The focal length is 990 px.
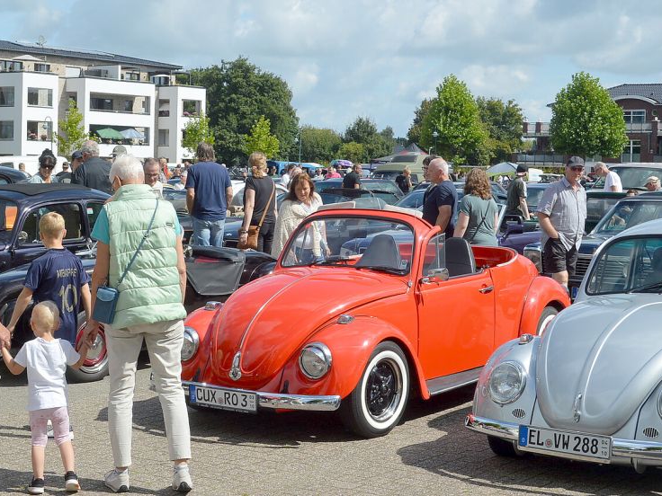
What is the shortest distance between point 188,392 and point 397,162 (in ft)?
214

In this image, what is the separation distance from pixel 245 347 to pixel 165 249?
146 centimetres

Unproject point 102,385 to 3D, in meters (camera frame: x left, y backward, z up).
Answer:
(2.09, -8.98, -1.25)

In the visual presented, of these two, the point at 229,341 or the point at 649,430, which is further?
the point at 229,341

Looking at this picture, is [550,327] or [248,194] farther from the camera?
[248,194]

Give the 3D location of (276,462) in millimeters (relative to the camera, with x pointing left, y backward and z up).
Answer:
(362, -6573, -1427)

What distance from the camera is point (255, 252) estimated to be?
435 inches

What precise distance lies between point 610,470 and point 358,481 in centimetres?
167

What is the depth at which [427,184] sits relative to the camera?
2577 cm

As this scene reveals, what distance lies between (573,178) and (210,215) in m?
4.56

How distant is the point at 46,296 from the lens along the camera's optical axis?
7.19 metres

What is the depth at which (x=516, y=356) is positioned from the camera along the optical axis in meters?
6.51

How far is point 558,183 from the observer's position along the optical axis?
1176 cm

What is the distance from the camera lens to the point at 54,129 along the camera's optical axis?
7849 centimetres

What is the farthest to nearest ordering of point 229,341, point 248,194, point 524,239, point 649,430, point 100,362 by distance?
point 524,239
point 248,194
point 100,362
point 229,341
point 649,430

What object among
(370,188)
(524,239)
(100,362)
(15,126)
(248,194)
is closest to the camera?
(100,362)

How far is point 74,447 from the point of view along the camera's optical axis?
6856 mm

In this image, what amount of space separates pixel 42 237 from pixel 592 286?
4155 millimetres

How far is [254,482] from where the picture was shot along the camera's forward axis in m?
6.07

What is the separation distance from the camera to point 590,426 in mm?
5873

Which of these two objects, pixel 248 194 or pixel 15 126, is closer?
pixel 248 194

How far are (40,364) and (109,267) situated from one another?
2.53 feet

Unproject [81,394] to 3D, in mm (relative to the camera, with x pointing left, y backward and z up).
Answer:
(2173, -8543, -1281)
